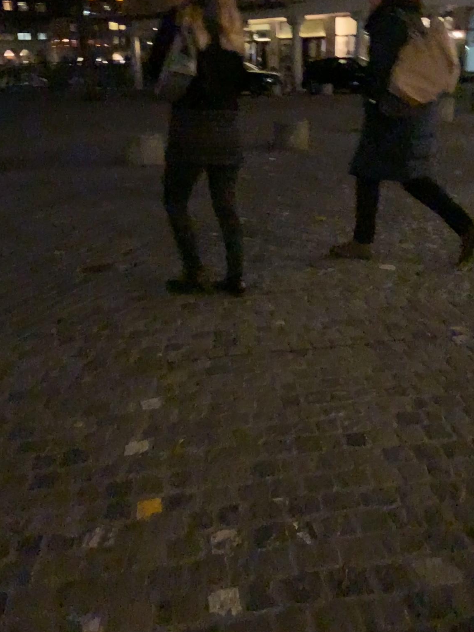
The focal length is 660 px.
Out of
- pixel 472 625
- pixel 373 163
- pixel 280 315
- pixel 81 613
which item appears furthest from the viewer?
pixel 373 163

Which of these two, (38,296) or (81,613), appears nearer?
(81,613)

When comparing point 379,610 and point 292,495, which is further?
point 292,495

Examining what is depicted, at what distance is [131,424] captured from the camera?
2416 mm

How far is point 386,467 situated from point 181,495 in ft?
2.08

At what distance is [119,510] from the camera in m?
1.96

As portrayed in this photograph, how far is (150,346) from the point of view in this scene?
3050 mm

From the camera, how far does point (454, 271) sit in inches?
150

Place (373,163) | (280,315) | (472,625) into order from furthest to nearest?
1. (373,163)
2. (280,315)
3. (472,625)

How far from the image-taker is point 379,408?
94.2 inches

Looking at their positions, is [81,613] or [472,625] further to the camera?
[81,613]

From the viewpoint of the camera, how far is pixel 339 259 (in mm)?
4094

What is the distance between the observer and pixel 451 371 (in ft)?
8.64

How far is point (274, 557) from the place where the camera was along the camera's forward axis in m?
1.73

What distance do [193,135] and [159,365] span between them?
118 cm

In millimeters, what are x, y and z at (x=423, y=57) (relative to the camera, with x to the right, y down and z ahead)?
(964, -1336, 3353)

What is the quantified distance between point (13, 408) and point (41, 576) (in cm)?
98

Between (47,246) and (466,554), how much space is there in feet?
13.1

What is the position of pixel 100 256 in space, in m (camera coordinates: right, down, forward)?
(-0.95, -0.42, 4.57)

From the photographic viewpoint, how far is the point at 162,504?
1.97 m

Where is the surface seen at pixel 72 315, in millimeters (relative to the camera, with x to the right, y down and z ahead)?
(-875, -4, 3513)

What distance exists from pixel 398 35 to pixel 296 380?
1997 mm

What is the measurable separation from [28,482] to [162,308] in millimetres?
1493
